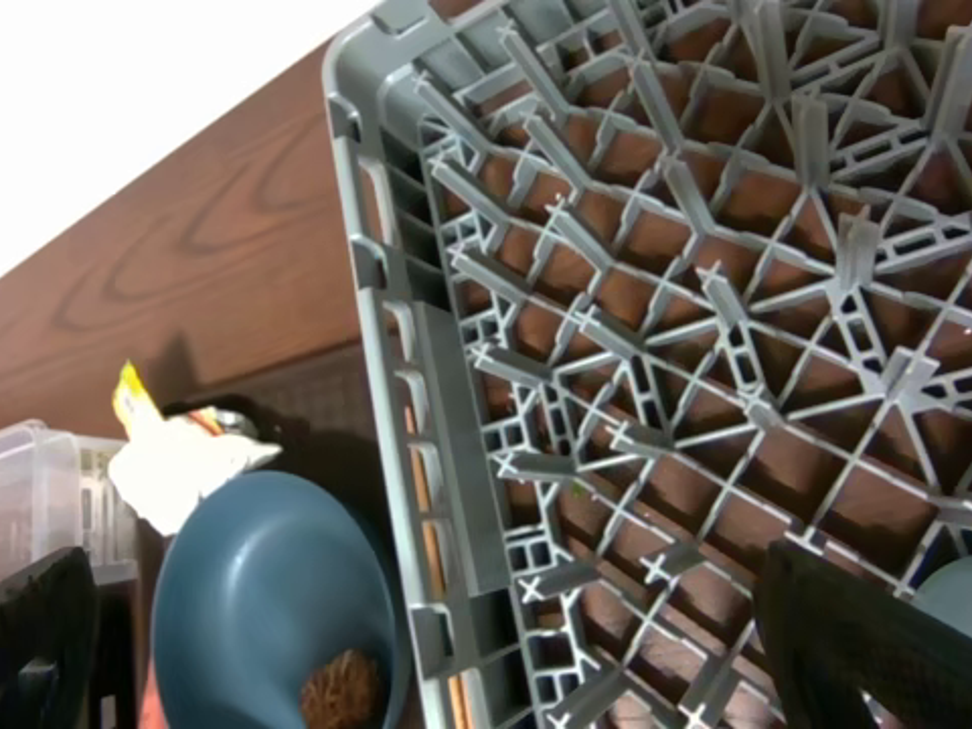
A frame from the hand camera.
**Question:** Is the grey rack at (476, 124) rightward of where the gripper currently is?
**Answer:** Yep.

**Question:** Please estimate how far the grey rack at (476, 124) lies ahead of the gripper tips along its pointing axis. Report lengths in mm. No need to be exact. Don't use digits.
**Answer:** Three hundred fifty-four millimetres.

